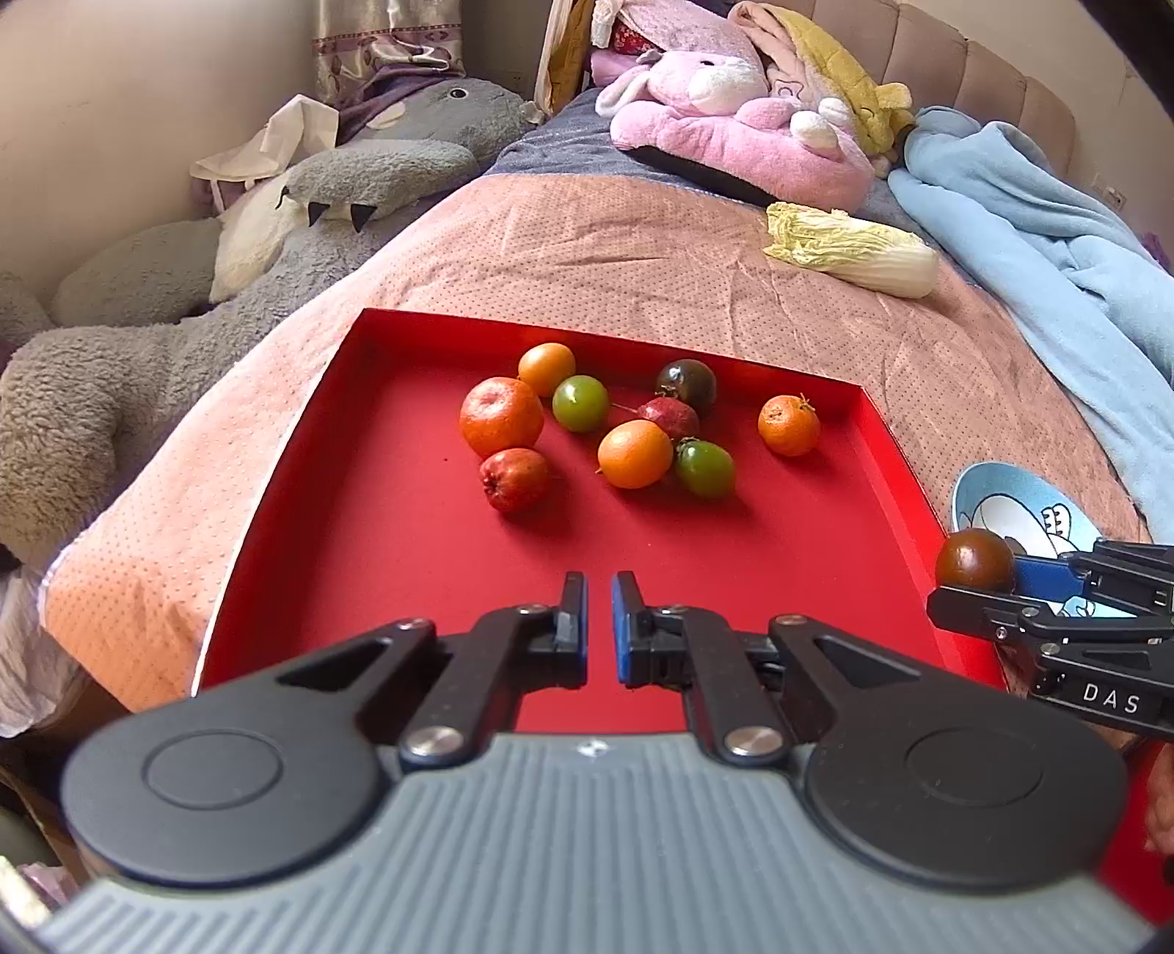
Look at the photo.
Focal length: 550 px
Is the strip of image to the left of the red tray located at column 373, row 525 wider than the strip to its right?
=> no
After turning this image 90 degrees to the right, is the red tray located at column 373, row 525 in the bottom or top half?
=> top
